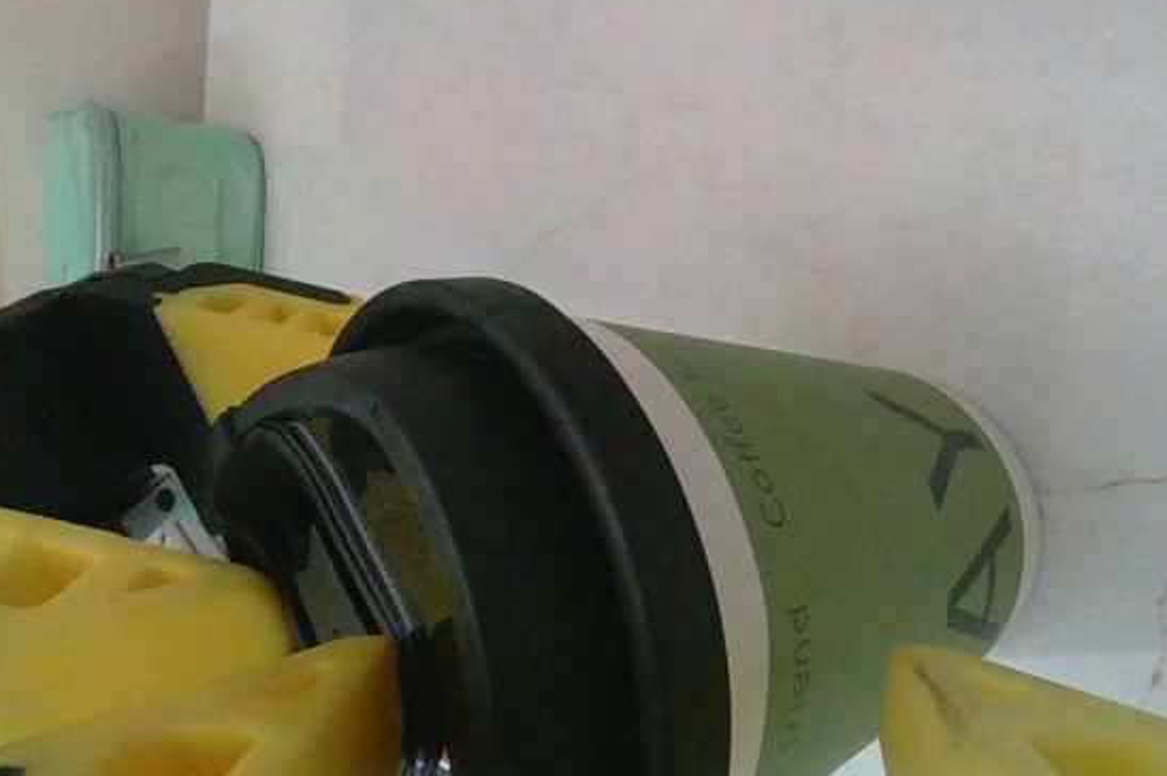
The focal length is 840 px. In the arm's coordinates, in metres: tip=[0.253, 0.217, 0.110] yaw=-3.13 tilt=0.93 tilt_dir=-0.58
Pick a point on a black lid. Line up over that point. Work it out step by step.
Black lid: pixel (551, 612)
Going straight down, the gripper lands at: (648, 683)
Gap right in the picture ~ 0.005 m (measured in the arm's xy plane; from this camera angle, the point appears left of the landing spot)
Gap up in the picture ~ 0.012 m
Picture right, in the arm's axes = (cos(yaw), sin(yaw)) = (cos(-3.13), sin(-3.13)) = (-1.000, -0.012)
Picture up, in the arm's axes = (-sin(yaw), cos(yaw)) = (0.012, -1.000)
Move = gap right * picture right + gap up * picture up = 0.005 * (-1.000, -0.012) + 0.012 * (0.012, -1.000) = (-0.005, -0.012) m
New position = tip + move = (0.253, 0.217) + (-0.005, -0.012) = (0.248, 0.205) m
Distance to move = sqrt((-0.005)**2 + (-0.012)**2) = 0.013 m
Lined up already (within 0.02 m)? 0.013 < 0.02, so yes
